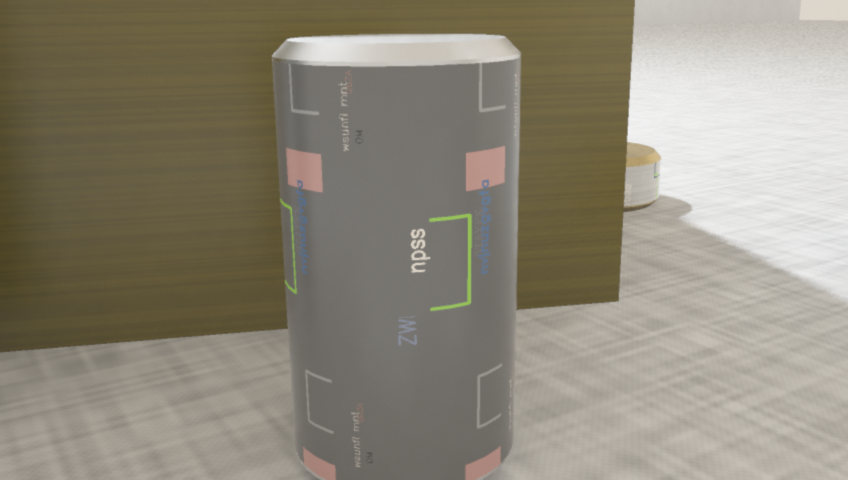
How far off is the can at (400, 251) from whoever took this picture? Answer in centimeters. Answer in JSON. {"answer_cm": 20.6}
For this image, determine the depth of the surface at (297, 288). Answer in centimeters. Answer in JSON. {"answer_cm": 22.3}
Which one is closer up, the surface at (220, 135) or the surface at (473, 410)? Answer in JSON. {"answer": "surface at (473, 410)"}
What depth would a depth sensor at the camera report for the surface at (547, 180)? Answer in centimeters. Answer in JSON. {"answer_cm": 35.8}
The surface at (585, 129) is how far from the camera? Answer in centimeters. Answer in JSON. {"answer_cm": 35.5}
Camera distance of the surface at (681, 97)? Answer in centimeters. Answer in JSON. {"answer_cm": 116.1}
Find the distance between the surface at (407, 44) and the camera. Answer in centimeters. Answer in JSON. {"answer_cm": 19.7}
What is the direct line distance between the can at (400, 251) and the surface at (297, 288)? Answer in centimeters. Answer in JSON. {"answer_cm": 3.4}
